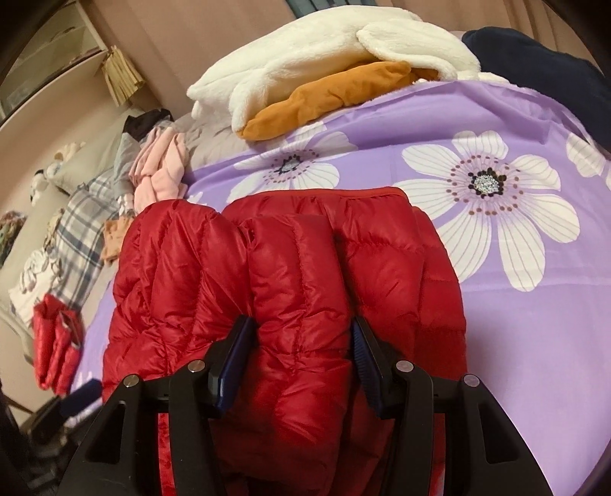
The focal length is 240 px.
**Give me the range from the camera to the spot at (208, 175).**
Around 49 centimetres.

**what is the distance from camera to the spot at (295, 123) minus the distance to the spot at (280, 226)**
Around 21 centimetres.

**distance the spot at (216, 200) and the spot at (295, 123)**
Around 22 centimetres.

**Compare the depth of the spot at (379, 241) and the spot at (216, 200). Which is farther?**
The spot at (216, 200).

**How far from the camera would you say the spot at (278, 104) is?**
Around 32 centimetres.

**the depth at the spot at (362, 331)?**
Around 10 centimetres.

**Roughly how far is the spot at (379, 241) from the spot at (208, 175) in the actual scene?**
Around 49 centimetres.

